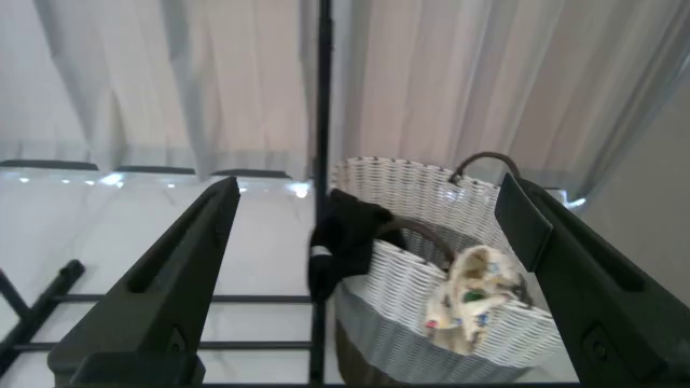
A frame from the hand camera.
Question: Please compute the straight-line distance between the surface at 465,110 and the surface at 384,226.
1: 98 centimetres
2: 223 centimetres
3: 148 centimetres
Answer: 1

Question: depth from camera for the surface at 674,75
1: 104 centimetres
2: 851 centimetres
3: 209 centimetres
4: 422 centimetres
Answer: 1

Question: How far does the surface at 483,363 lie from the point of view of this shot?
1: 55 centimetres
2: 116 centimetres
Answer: 1

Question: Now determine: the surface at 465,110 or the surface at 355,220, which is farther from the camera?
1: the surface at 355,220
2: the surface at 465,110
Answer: 2

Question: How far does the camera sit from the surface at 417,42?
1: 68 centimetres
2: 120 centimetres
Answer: 2

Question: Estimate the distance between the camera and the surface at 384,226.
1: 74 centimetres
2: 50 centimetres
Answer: 2

